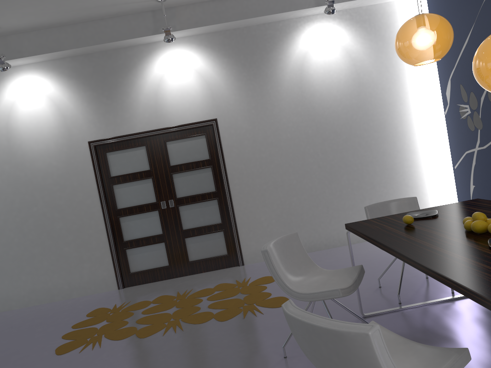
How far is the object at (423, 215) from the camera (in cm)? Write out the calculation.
Endpoints: (405, 214), (438, 211)
True span ≈ 24.5 cm
Span in the image = √((438 − 405)² + (214 − 211)²) = 33 px
Focal length ≈ 430 px
Distance from the camera = focal length × true span ÷ span in the image = 430 × 24.5 ÷ 33 = 319.2 cm
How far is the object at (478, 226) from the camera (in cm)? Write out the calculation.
Endpoints: (470, 226), (488, 226)
True span ≈ 9.8 cm
Span in the image = 488 − 470 = 18 px
Distance from the camera = focal length × true span ÷ span in the image = 430 × 9.8 ÷ 18 = 234.1 cm
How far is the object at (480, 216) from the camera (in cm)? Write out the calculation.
Endpoints: (471, 217), (487, 217)
True span ≈ 9.1 cm
Span in the image = 487 − 471 = 16 px
Distance from the camera = focal length × true span ÷ span in the image = 430 × 9.1 ÷ 16 = 244.6 cm
